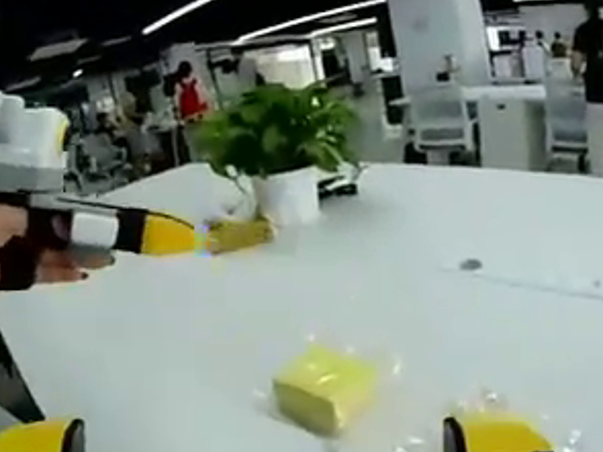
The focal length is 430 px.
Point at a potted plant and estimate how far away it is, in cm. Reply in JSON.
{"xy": [285, 133], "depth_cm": 88.7}
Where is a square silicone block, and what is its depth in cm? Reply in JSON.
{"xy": [326, 385], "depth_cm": 40.1}
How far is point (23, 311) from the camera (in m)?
0.82
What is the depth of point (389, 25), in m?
5.39
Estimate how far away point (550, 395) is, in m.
0.34
